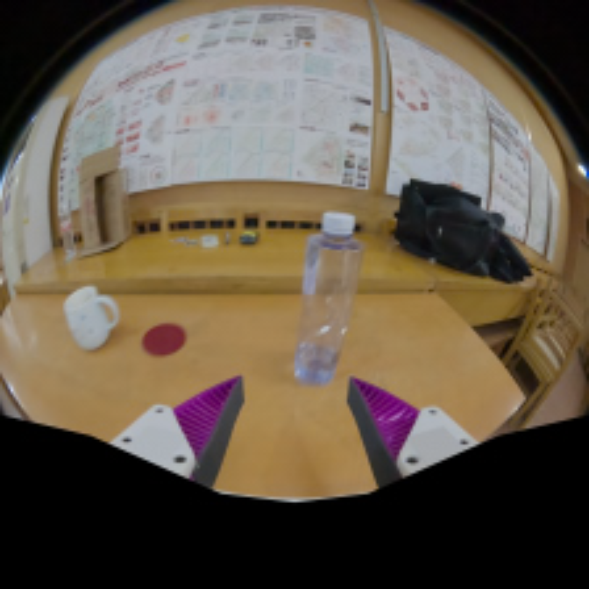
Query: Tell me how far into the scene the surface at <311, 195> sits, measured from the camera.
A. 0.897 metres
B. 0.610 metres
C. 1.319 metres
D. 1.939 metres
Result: A
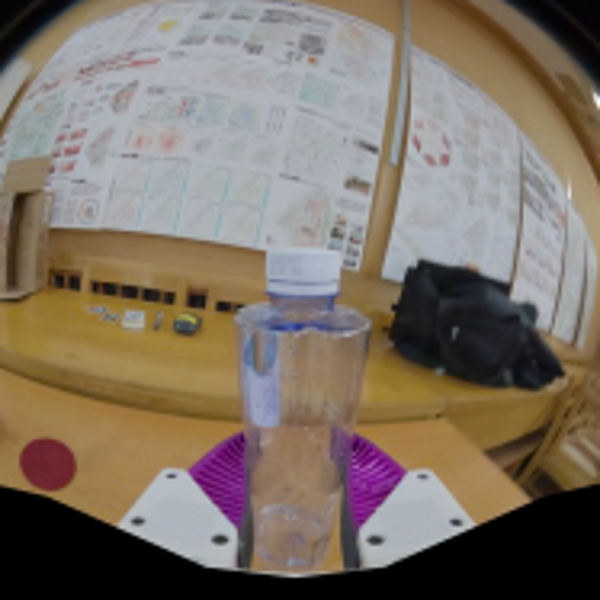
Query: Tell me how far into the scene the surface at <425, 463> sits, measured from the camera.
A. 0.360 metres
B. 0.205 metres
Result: A
